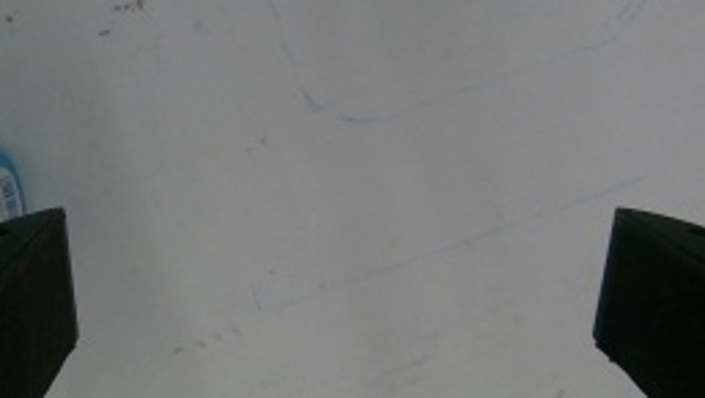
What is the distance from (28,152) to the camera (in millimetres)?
257

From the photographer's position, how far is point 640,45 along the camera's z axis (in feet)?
1.007

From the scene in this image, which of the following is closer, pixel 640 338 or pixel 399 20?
pixel 640 338

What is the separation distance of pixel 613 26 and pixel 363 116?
0.420 feet

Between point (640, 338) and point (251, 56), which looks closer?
point (640, 338)

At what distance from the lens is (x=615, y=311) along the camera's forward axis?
9.9 centimetres

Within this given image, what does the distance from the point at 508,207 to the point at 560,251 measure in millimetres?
38

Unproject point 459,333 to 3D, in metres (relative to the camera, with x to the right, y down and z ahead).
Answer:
(0.054, 0.069, 0.317)

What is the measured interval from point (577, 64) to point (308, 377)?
0.667 feet

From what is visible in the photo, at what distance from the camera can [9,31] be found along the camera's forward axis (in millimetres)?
246

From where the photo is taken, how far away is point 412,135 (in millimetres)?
292

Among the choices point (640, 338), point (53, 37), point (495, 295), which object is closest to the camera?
point (640, 338)

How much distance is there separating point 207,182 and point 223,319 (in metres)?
0.069

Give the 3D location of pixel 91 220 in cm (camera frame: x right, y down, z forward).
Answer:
(-12.3, 1.0, 26.9)

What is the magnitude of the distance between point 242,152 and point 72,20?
9.6cm

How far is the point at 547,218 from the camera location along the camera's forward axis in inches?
12.37

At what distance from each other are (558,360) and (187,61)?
0.245 m

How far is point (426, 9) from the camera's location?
0.282 m

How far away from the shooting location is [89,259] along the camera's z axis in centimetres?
27.1

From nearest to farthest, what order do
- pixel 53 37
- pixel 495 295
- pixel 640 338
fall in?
pixel 640 338
pixel 53 37
pixel 495 295

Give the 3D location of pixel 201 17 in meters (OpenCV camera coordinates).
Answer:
(-0.068, -0.082, 0.262)

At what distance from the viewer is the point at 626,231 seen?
0.095 meters

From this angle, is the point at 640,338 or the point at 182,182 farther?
the point at 182,182
